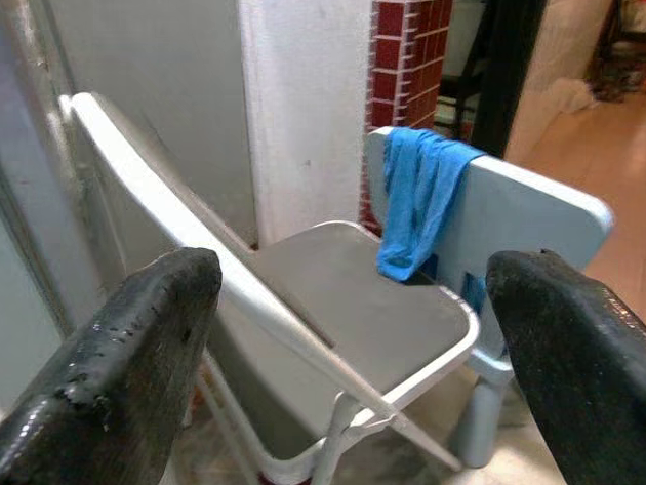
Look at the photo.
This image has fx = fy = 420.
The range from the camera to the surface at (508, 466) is 82.7 cm.
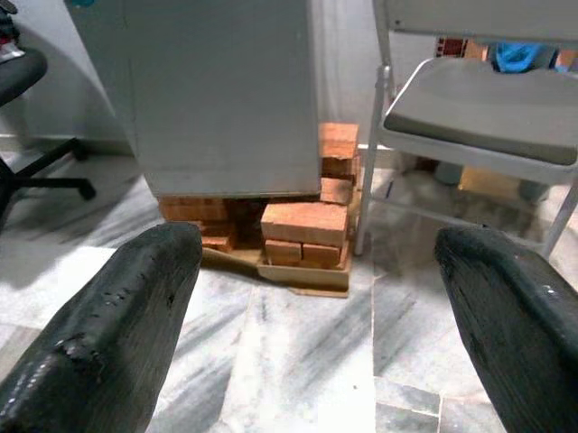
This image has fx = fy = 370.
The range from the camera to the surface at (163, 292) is 7.5 cm.
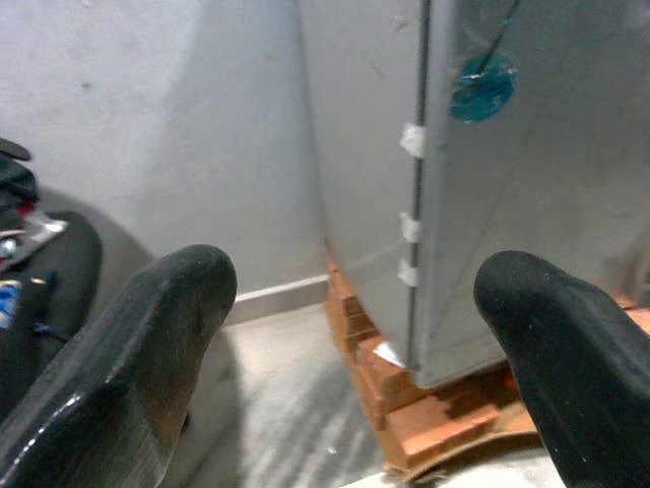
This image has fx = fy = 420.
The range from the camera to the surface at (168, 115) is 76.6 cm.
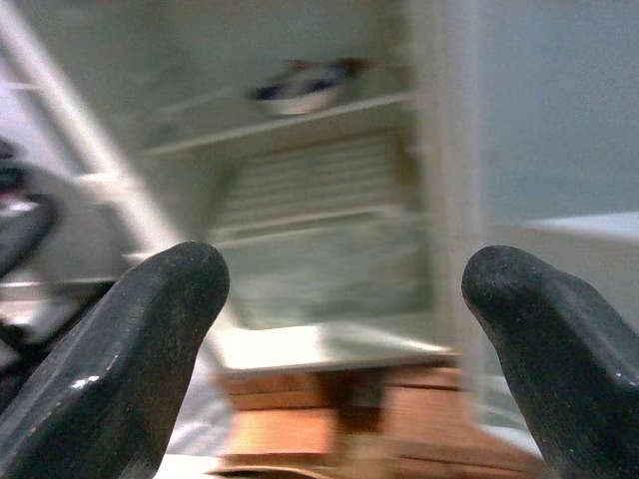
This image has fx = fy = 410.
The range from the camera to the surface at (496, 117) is 27.8 cm.
